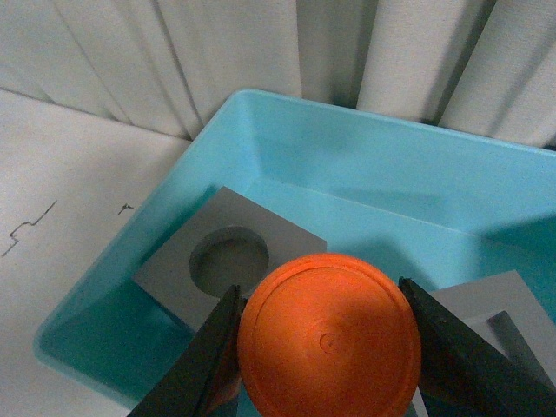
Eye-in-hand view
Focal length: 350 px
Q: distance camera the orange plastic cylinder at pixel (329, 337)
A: 8.6cm.
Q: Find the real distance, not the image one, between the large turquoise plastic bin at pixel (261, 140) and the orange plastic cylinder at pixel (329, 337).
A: 25.3cm.
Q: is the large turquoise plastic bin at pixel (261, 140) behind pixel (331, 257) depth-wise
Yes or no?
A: Yes.
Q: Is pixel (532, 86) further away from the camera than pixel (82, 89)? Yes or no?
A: No.
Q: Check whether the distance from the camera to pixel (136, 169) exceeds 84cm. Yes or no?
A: No.
